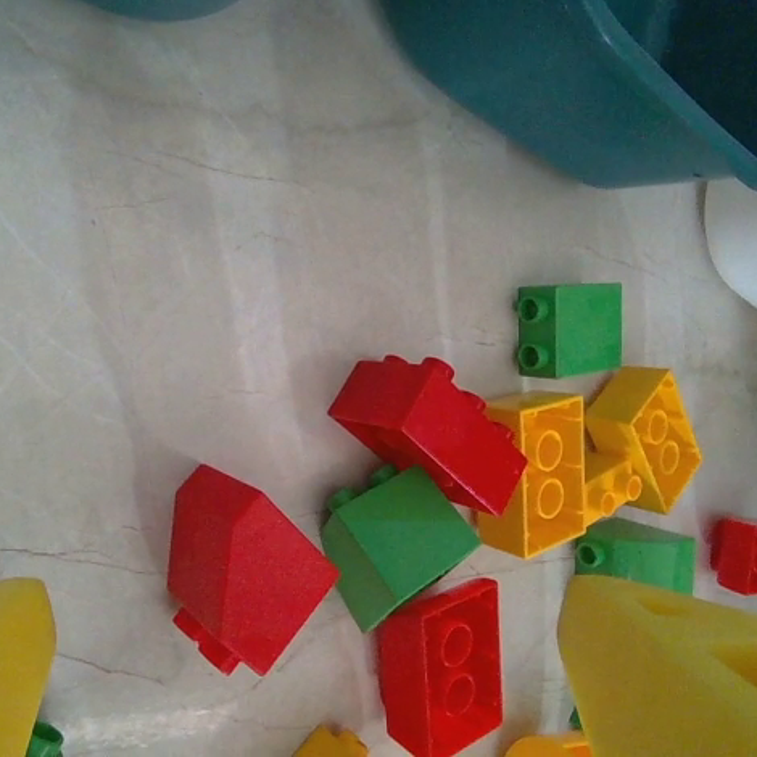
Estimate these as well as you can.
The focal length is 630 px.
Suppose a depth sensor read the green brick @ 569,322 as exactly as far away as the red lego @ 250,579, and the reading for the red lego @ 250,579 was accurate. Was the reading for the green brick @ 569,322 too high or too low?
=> too low
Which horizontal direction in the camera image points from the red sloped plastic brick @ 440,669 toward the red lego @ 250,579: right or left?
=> left
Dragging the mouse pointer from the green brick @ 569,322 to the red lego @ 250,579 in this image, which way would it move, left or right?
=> left
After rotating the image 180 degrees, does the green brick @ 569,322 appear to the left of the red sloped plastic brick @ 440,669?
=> yes
